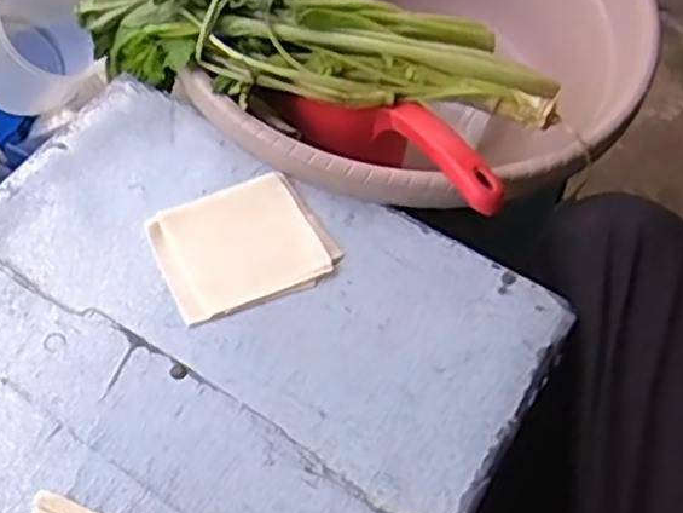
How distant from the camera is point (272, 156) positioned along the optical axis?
648mm

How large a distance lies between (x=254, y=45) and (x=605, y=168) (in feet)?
3.914

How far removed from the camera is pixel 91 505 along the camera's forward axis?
49.3 cm

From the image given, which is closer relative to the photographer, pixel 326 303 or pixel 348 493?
pixel 348 493

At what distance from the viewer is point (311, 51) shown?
668 mm

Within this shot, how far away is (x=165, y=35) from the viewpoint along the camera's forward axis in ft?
2.195

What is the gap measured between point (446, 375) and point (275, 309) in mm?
125

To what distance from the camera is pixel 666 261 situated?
0.611 meters

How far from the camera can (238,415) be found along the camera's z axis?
1.766 ft

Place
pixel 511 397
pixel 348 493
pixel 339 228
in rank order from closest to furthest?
pixel 348 493 < pixel 511 397 < pixel 339 228

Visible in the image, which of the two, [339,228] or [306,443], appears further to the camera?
[339,228]

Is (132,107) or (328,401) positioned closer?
(328,401)

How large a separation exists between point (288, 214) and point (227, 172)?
65 mm

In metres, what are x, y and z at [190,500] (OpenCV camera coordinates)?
(-0.093, 0.149, 0.504)

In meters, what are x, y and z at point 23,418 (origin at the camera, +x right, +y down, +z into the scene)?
(-0.205, 0.104, 0.519)

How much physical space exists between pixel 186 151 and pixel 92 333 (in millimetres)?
175

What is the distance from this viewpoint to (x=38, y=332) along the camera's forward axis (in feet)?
1.813

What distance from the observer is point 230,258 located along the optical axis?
1.974 feet

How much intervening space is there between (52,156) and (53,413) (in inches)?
8.55

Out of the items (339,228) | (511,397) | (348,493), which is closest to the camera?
(348,493)

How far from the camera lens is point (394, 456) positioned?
54.1 centimetres

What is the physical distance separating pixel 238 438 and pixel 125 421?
7.4 cm

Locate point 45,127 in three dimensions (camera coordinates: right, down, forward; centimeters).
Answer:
(-36.9, -16.0, 100.2)
